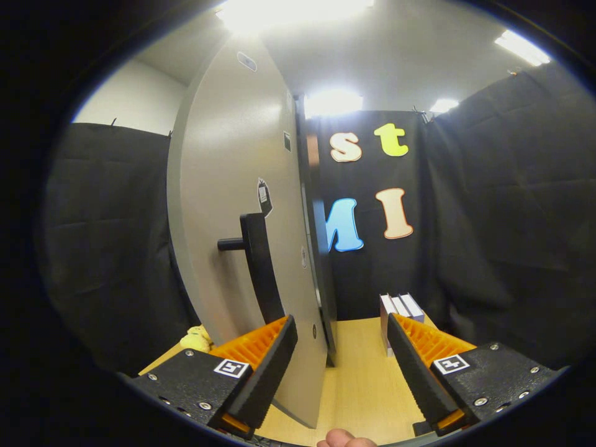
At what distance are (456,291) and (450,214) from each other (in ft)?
1.510

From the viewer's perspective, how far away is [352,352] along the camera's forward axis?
1.889ft

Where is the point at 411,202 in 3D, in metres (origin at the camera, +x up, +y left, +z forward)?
(0.140, -0.602, 0.962)

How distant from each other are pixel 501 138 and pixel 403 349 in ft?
3.145

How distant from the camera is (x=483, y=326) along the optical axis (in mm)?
514

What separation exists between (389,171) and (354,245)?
51.7 cm

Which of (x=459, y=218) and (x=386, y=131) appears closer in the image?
(x=459, y=218)

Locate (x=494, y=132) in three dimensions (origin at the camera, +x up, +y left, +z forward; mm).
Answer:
(478, -788, 464)

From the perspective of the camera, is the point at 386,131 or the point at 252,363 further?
the point at 386,131

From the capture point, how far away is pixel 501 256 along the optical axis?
50.1 cm

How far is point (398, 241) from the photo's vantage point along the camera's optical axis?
963 mm

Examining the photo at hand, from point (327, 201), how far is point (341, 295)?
0.600 metres

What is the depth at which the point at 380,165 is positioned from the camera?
1.032 metres

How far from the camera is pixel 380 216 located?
3.297 feet

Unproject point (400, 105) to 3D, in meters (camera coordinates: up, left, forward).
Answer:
(0.975, -0.651, 1.061)

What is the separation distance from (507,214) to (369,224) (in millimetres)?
695

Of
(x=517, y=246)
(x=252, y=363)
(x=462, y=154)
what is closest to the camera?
(x=252, y=363)

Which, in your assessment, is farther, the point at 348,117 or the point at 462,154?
the point at 348,117

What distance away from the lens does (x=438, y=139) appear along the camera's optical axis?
2.828 feet

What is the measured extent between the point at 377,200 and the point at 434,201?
322 millimetres

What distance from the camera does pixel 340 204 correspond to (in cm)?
107.4

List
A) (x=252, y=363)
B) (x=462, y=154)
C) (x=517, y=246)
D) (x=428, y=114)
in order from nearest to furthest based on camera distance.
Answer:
(x=252, y=363) → (x=517, y=246) → (x=462, y=154) → (x=428, y=114)

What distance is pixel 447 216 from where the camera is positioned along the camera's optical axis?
2.703 ft
